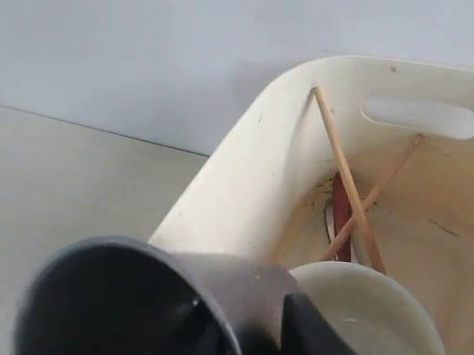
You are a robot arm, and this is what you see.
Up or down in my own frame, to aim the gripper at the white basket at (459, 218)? Move down.
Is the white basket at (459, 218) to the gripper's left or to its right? Right.
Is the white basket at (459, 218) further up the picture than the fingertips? Yes.
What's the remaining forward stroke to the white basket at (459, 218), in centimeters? 21.7 centimeters or so.
